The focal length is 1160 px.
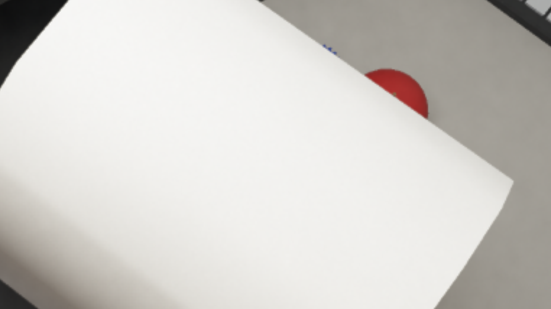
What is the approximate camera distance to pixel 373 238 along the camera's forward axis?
0.275m

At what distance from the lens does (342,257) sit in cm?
27.4

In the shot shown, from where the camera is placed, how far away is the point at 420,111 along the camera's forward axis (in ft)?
2.669

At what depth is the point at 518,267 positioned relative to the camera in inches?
33.00

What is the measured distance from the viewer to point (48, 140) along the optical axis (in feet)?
0.920
